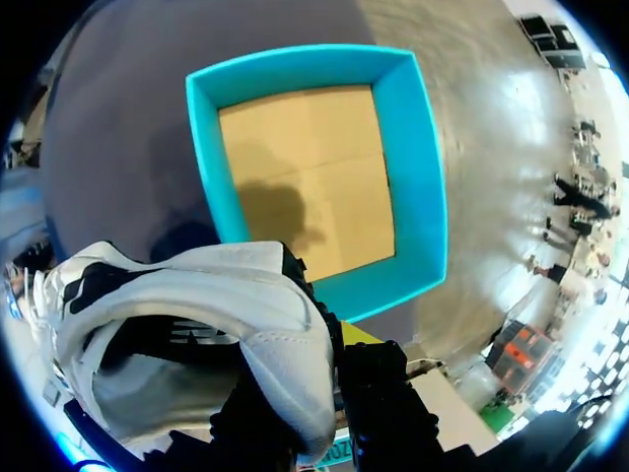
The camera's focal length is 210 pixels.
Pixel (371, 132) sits 350 mm from the camera.
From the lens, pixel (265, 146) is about 326 mm away.
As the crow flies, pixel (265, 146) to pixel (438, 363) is 2797 mm.
